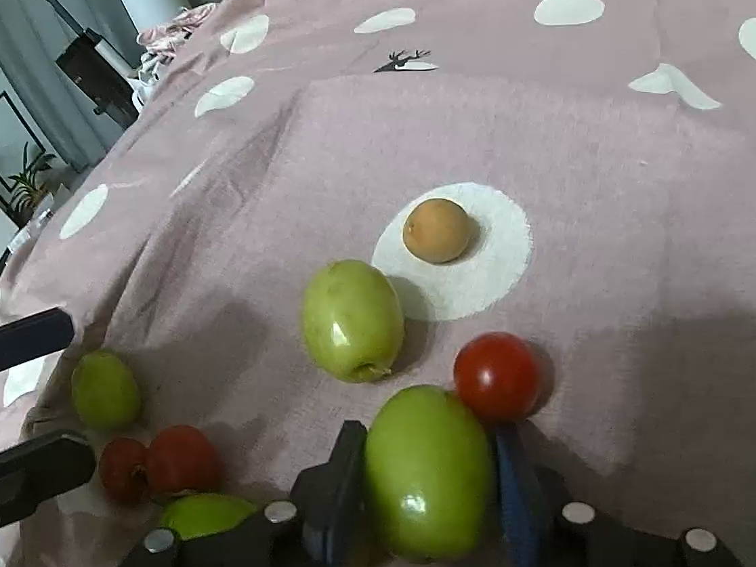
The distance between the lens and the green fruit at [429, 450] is 10 centimeters.
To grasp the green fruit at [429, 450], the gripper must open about 3 centimeters.
